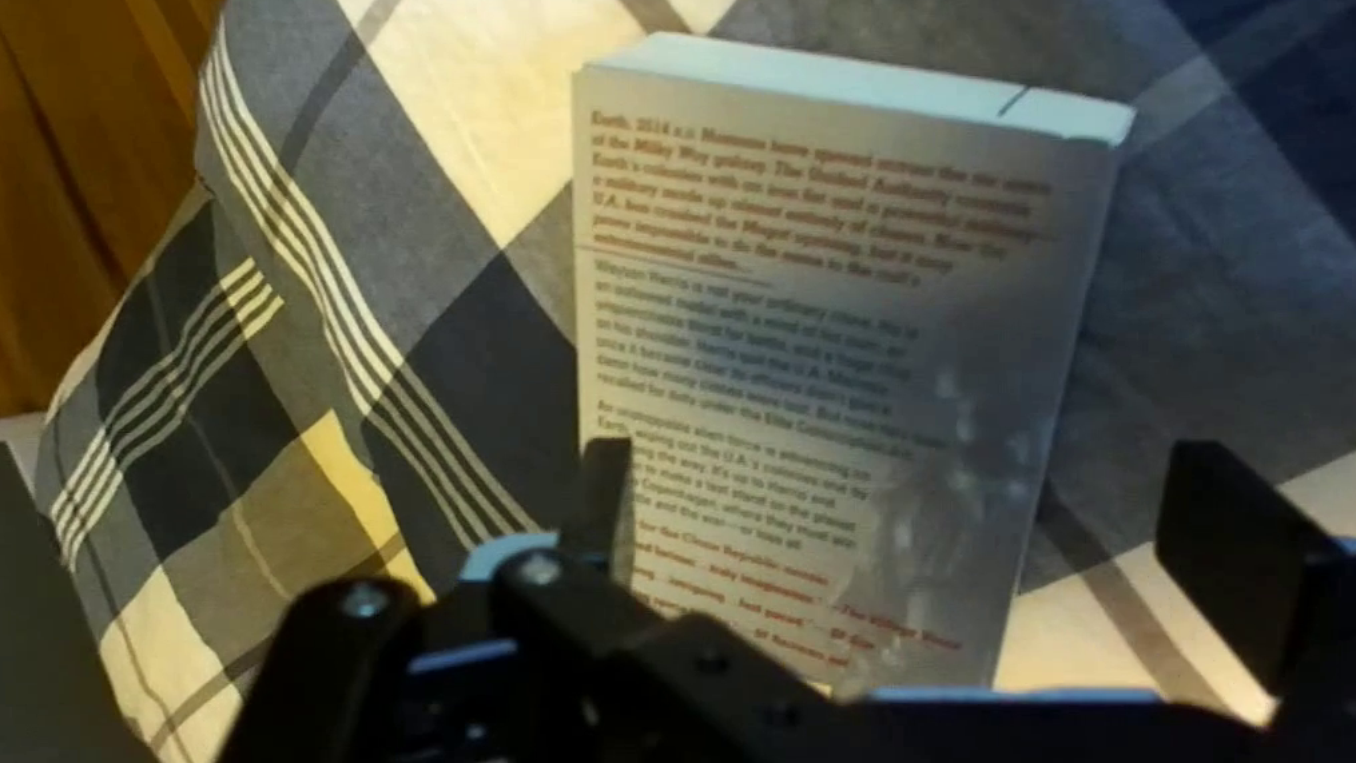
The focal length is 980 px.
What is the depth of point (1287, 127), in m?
0.177
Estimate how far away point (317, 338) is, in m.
0.354
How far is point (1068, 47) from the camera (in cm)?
19.0
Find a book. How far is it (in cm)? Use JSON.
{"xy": [839, 207], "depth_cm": 19.0}
